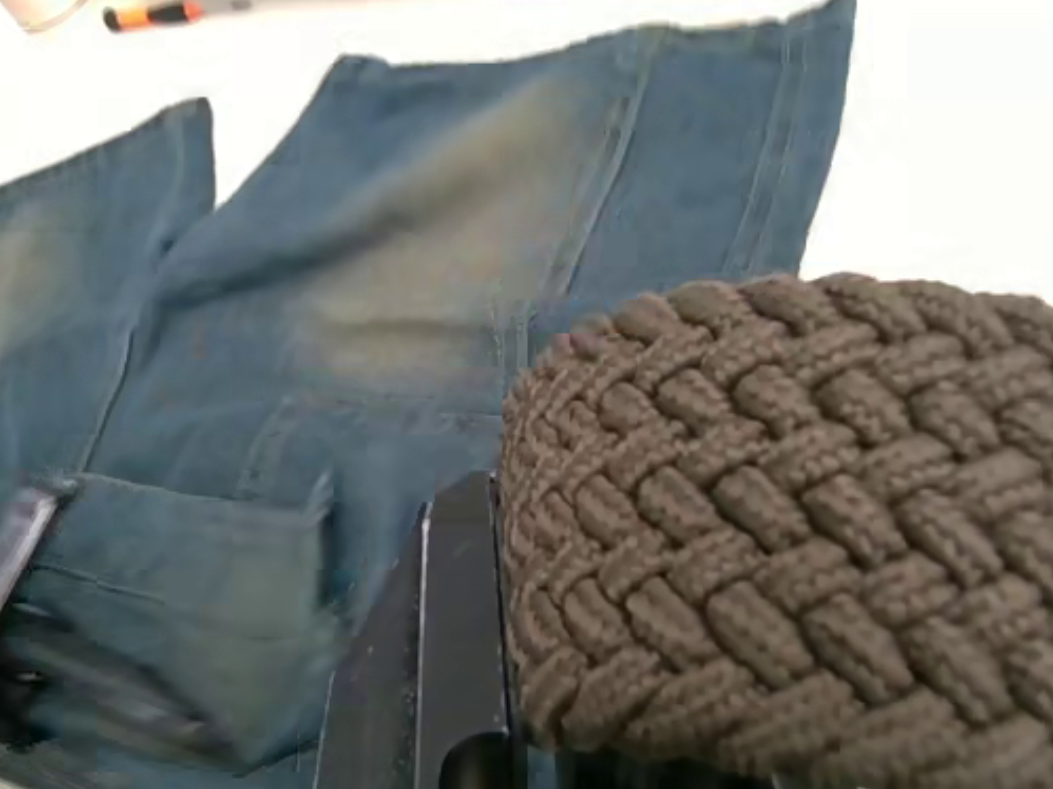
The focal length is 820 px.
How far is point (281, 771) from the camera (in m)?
0.24
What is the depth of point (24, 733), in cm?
25.6
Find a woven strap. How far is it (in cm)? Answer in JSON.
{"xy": [843, 530], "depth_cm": 5.7}
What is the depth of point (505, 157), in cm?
38.1
